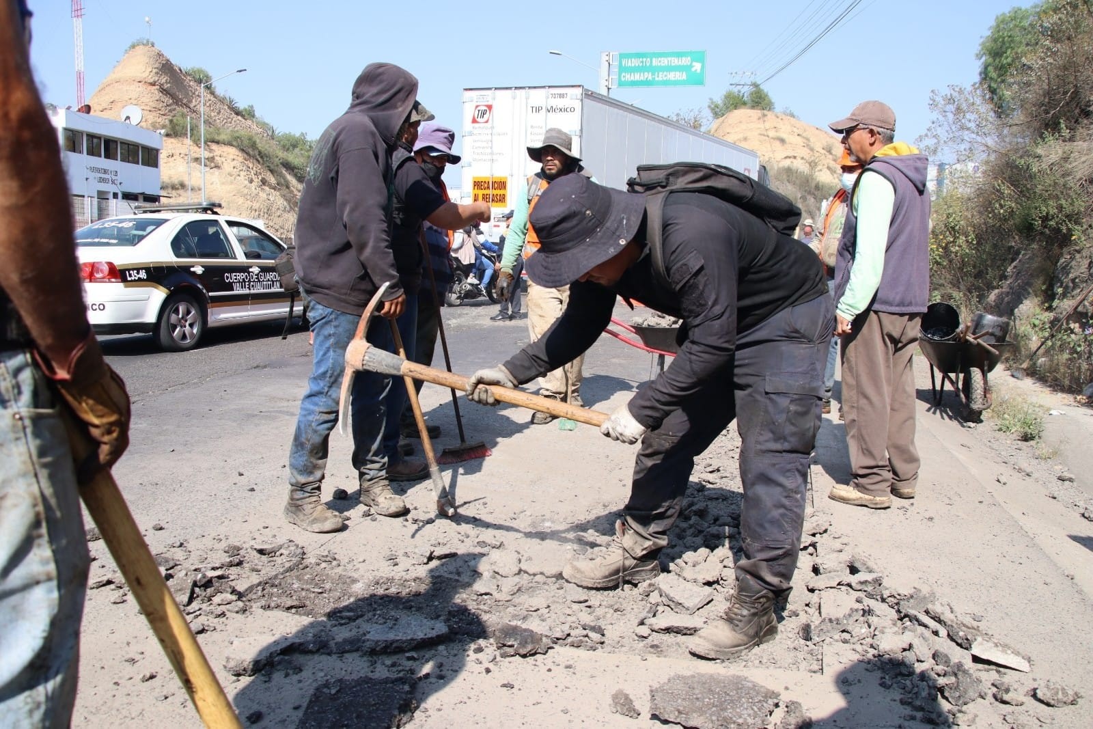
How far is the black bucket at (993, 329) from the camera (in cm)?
714.3
